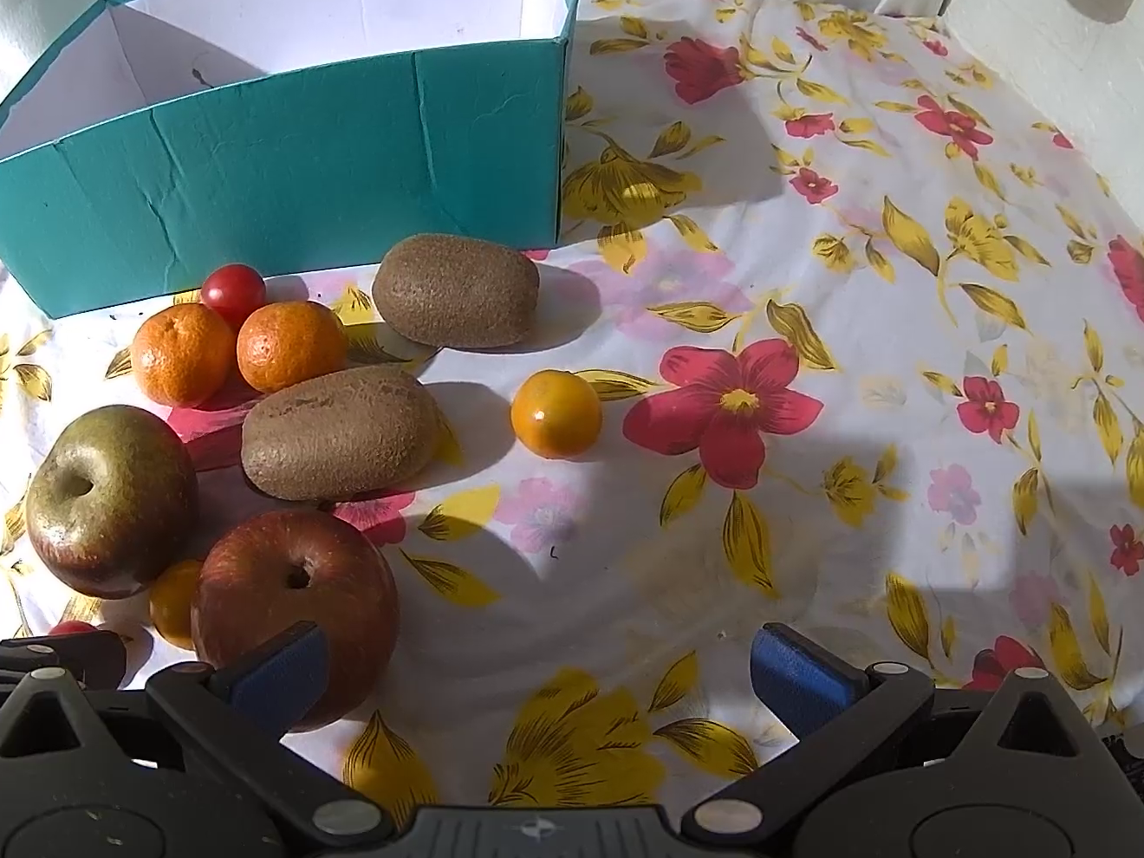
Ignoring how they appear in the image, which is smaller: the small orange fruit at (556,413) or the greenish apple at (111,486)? the small orange fruit
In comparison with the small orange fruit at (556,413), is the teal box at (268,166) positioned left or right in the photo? left
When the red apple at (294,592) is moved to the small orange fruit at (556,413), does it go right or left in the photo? right
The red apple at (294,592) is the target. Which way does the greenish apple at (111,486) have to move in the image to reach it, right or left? right
